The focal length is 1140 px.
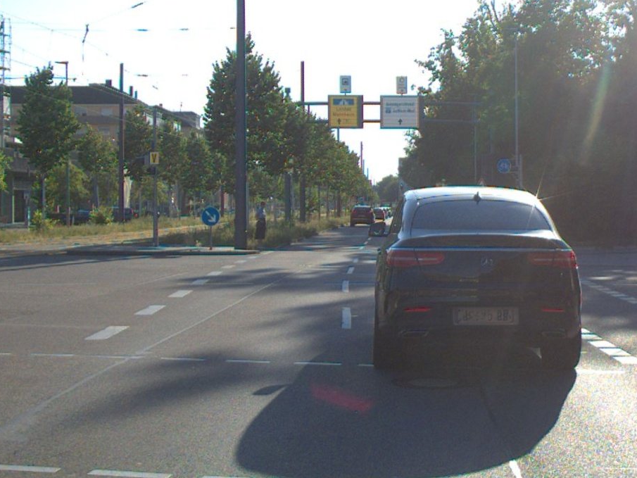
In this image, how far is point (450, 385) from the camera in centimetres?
1011

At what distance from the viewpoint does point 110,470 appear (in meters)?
7.00

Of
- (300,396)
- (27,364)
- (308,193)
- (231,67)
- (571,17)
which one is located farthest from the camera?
(308,193)

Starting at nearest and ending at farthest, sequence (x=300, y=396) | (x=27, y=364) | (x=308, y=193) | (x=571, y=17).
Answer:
(x=300, y=396) → (x=27, y=364) → (x=571, y=17) → (x=308, y=193)

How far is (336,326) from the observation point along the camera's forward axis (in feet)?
49.1

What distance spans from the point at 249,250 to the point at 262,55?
1133cm

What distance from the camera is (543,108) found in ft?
165

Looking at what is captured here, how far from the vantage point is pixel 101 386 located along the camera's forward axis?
9.99 meters

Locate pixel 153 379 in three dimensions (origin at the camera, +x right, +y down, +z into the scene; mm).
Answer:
(-1458, 1191, 10379)

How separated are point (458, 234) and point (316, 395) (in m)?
1.85

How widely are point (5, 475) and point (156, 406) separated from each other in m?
2.34

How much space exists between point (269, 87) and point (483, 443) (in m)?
39.0

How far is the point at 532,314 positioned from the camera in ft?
32.0

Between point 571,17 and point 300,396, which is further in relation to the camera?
point 571,17

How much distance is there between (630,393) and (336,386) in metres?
2.53

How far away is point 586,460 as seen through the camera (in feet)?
23.7

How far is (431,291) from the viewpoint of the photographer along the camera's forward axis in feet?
32.2

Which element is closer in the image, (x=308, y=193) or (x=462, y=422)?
(x=462, y=422)

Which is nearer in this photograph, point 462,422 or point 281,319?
point 462,422

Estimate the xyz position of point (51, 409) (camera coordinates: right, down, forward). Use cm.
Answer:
(-202, 124, 901)

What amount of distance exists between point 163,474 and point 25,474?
2.58ft

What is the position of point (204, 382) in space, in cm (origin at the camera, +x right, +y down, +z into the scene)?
(-100, 121, 1032)

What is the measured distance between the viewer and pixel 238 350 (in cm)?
1259
